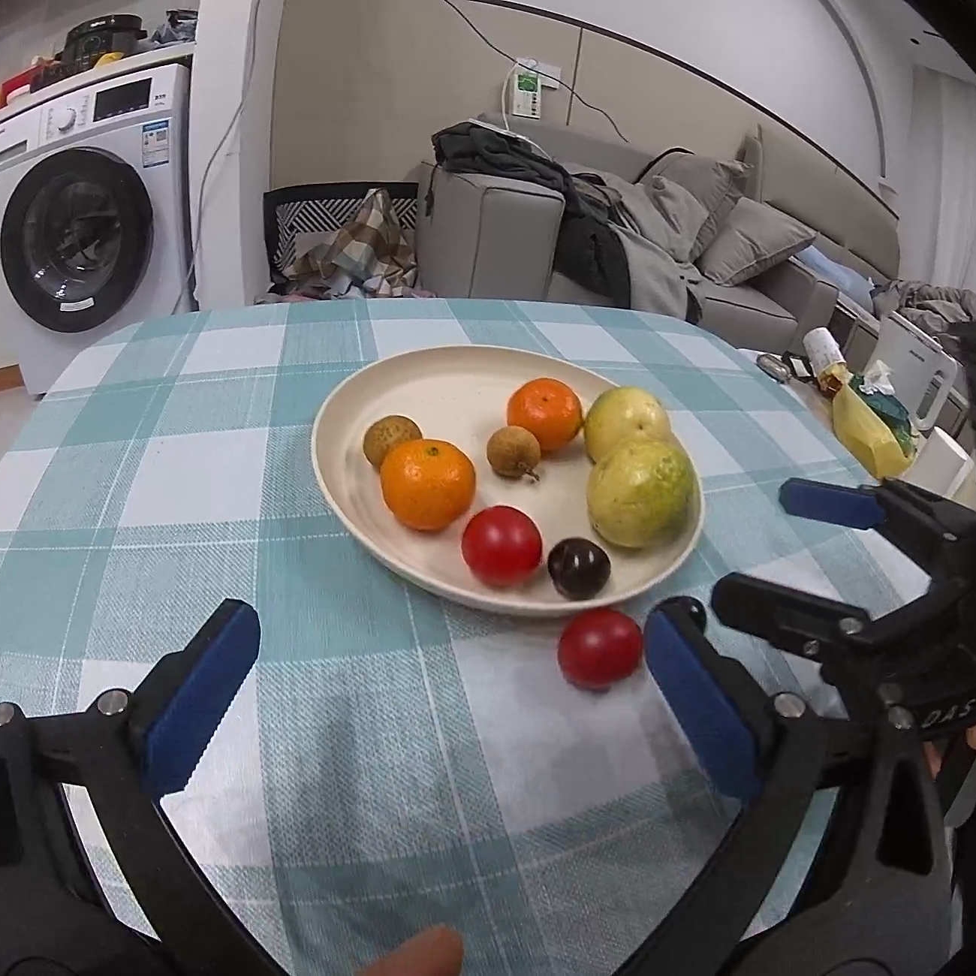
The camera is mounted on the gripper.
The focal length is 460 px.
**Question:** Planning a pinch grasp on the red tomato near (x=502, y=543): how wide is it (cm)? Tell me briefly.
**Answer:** From the image, the width of the red tomato near (x=502, y=543) is estimated at 2.9 centimeters.

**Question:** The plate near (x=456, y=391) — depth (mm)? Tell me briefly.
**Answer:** From the lens, the plate near (x=456, y=391) is about 285 millimeters away.

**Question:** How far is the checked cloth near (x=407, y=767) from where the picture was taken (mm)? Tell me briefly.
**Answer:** The checked cloth near (x=407, y=767) is at a depth of 127 millimeters.

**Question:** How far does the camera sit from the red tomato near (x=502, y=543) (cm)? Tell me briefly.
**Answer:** The red tomato near (x=502, y=543) lies at roughly 16.7 centimeters from the camera.

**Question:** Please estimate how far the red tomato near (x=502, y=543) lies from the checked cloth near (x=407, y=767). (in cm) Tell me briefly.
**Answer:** Between the red tomato near (x=502, y=543) and the checked cloth near (x=407, y=767), the distance is 8.7 centimeters.

